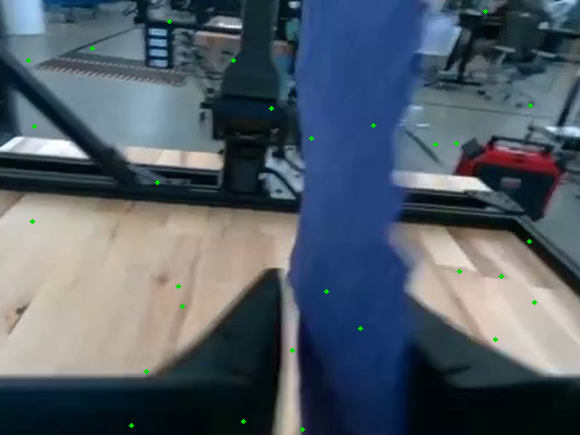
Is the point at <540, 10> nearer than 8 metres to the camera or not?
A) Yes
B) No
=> A
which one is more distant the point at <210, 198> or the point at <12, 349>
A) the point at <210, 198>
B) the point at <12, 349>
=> A
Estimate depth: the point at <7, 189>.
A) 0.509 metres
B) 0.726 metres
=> A
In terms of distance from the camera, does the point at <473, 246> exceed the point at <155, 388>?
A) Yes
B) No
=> A
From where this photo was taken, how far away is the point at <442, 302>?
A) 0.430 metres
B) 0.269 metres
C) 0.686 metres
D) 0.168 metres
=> A
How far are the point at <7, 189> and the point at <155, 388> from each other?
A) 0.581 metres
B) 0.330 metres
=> A
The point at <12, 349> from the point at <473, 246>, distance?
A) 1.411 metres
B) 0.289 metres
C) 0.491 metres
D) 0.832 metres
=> C
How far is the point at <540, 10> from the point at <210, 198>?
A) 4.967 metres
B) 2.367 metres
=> A
